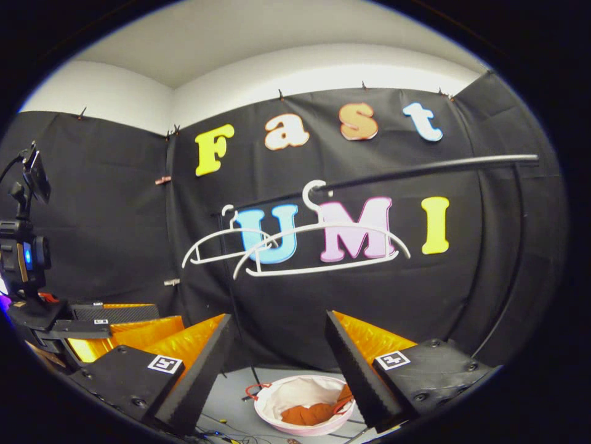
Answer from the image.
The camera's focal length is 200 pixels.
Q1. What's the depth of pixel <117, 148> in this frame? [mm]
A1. 670 millimetres.

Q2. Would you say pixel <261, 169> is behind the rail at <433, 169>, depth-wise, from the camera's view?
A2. Yes.

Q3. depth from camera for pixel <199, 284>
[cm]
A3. 97.5 centimetres.

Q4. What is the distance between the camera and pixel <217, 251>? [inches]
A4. 37.7 inches.

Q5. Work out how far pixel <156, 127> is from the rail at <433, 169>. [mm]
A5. 1729 millimetres.

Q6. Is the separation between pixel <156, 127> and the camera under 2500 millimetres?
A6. Yes.

